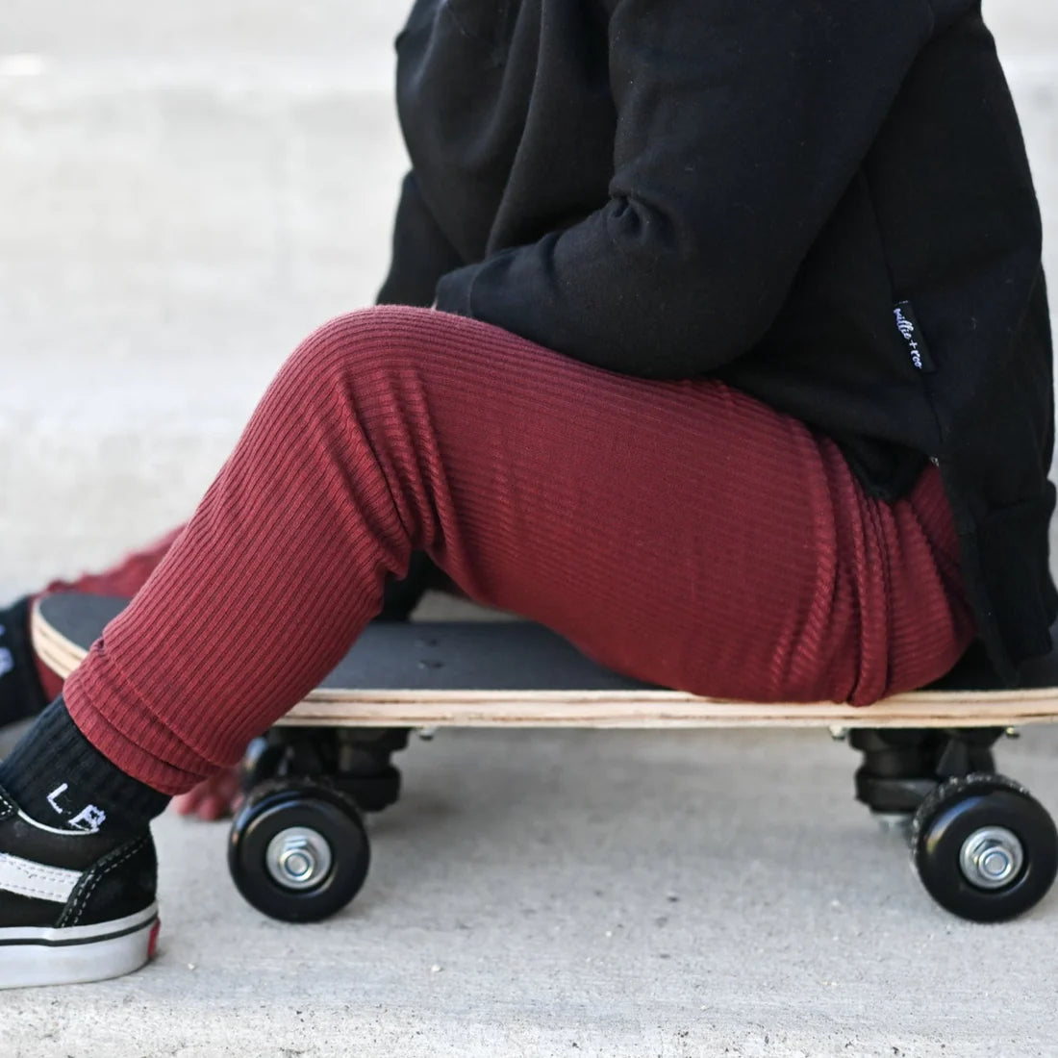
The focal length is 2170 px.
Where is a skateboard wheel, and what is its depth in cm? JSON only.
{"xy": [298, 850], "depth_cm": 77.3}
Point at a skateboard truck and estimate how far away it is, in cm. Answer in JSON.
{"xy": [330, 761], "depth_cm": 84.0}
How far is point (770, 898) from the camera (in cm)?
81.5
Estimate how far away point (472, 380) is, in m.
0.70
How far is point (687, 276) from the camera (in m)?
0.68
